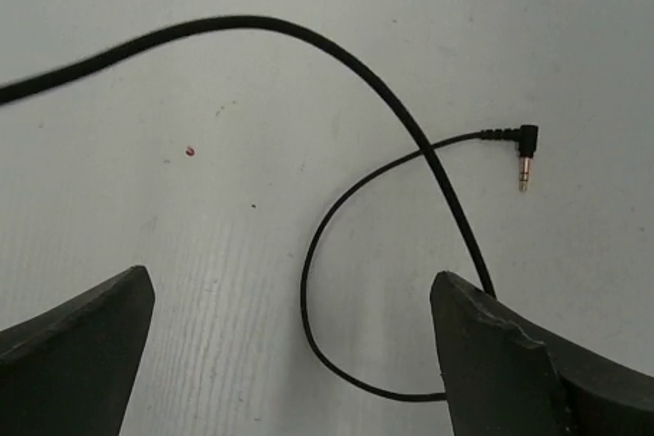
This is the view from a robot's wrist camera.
Operator: sideways move needed to align with the plug located at x=522, y=157 in centimeters? Round it. Leave out the unit. Use signs: + is left.
Robot: -10
Operator: How far must I push the gripper forward so the fingertips line up with the plug located at x=522, y=157 in centimeters? Round it. Leave out the unit.
Robot: 9
